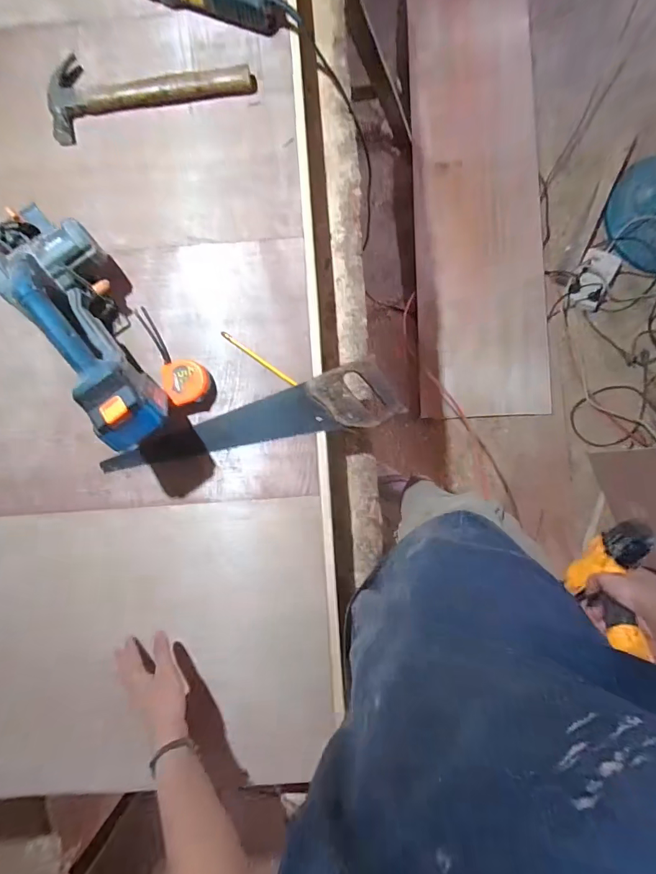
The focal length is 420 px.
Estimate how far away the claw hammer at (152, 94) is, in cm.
69.9
